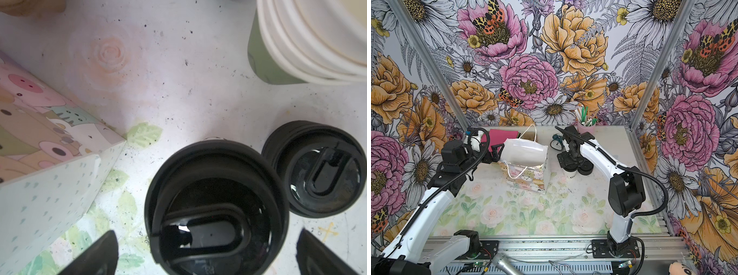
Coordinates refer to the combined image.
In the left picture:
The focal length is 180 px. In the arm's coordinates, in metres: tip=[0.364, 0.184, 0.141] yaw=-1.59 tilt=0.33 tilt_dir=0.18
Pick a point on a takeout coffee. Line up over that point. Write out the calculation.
Takeout coffee: pixel (216, 212)
Going straight down, the gripper lands at: (205, 235)
Error right in the picture ~ 0.006 m
Error up in the picture ~ 0.013 m
Picture right, in the arm's axes = (cos(yaw), sin(yaw)) = (cos(-1.59), sin(-1.59)) = (-0.019, -1.000)
Picture up, in the arm's axes = (-sin(yaw), cos(yaw)) = (1.000, -0.019)
Move = error right * picture right + error up * picture up = 0.006 * (-0.019, -1.000) + 0.013 * (1.000, -0.019) = (0.013, -0.006) m
New position = tip + move = (0.364, 0.184) + (0.013, -0.006) = (0.377, 0.178) m
Distance to move = sqrt(0.013**2 + (-0.006)**2) = 0.014 m
Lined up before the move (within 0.02 m)? 0.014 < 0.02, so yes
